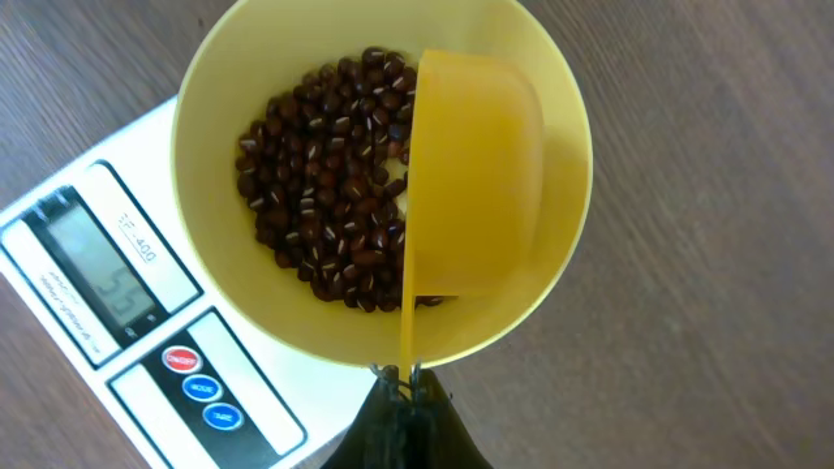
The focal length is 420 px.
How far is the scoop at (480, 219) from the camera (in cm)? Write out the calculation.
Physical size ≈ 3.2 cm
Edges: (407, 214), (534, 224)
Size in the image = √((534 − 407)² + (224 − 214)²) = 127 px
Distance = focal length × physical size ÷ size in the image = 420 × 3.2 ÷ 127 = 10.6 cm
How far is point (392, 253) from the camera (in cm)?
14.9
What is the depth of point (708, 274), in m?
0.224
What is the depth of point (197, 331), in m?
0.171
